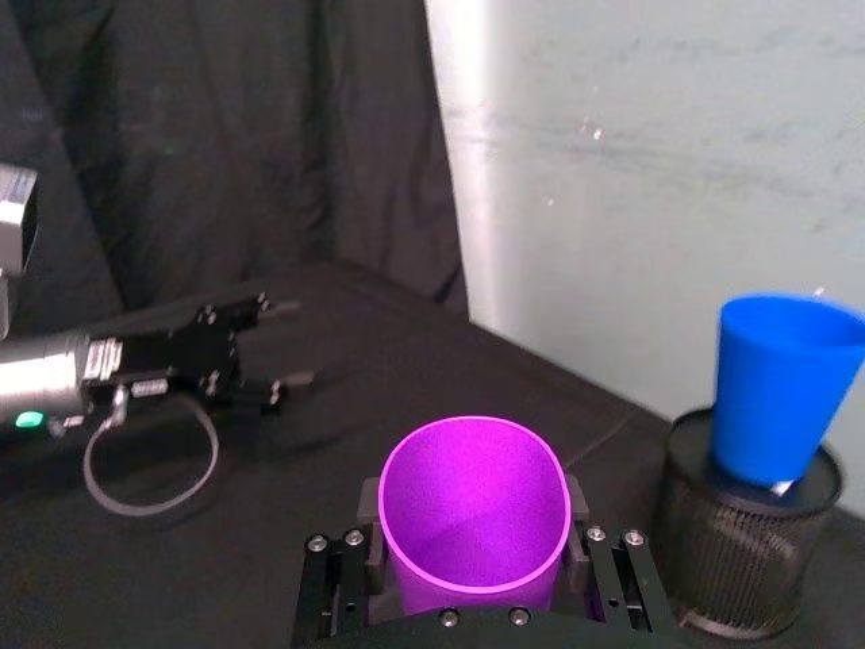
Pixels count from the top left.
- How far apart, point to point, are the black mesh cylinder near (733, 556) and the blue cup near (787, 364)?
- 4.3 inches
